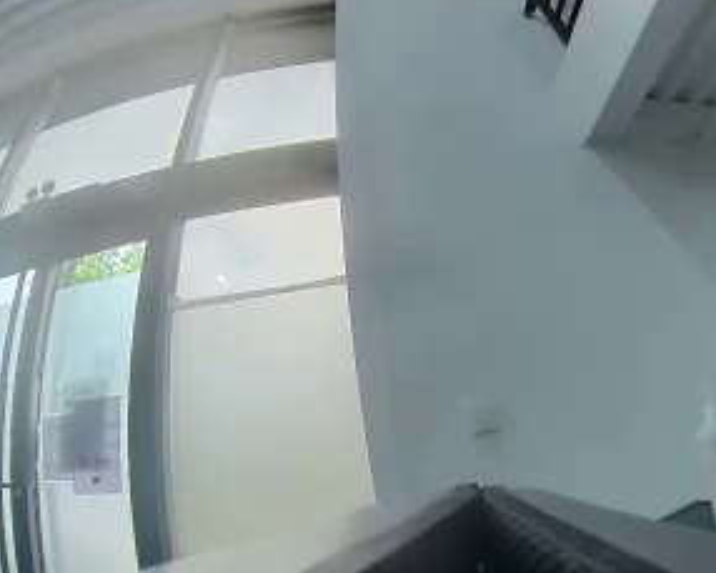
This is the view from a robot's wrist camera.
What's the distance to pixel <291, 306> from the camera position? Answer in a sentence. I'd say 1.75 m.
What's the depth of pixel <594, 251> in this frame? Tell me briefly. 1.33 m from the camera.
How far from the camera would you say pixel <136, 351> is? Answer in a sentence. That's 1.72 m.
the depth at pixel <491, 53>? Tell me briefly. Around 1.95 m.
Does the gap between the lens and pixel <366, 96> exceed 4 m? no
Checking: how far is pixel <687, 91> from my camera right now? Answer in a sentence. It's roughly 1.48 m from the lens.
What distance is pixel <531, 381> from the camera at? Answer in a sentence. The camera is 1.15 m from pixel <531, 381>.
